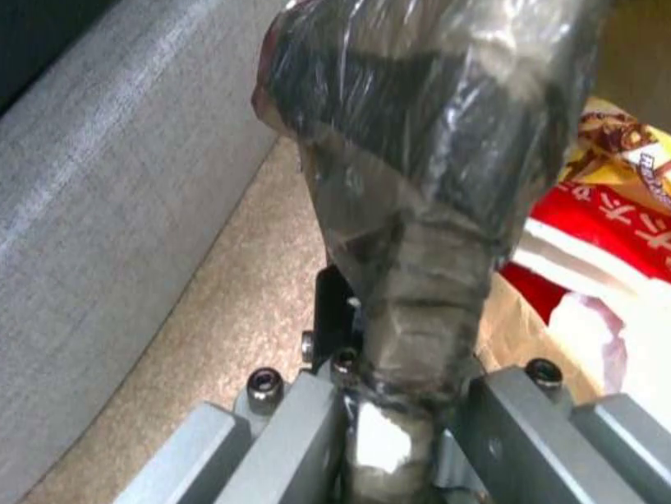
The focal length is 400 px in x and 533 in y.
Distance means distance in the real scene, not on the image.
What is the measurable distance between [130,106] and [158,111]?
0.073ft

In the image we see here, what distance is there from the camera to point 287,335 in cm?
34.3

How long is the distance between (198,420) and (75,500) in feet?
1.011

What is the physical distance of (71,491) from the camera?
0.989 ft

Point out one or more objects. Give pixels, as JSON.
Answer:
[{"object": "red-and-yellow wrapper", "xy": [626, 228]}]

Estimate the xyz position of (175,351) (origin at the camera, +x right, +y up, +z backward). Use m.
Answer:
(-0.141, -0.065, -0.344)

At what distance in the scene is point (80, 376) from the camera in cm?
28.9

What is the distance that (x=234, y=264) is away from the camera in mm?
373

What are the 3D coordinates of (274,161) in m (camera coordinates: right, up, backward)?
(-0.064, 0.071, -0.417)

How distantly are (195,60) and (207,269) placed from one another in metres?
0.158

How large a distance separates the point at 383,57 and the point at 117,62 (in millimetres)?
214

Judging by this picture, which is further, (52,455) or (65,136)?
(52,455)

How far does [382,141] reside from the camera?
0.075 metres

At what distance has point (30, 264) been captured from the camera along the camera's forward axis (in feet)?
0.701

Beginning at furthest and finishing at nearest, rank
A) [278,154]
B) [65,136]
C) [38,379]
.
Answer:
[278,154], [38,379], [65,136]

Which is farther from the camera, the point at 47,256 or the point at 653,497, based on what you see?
the point at 47,256

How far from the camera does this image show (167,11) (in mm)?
244

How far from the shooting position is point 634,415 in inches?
3.11
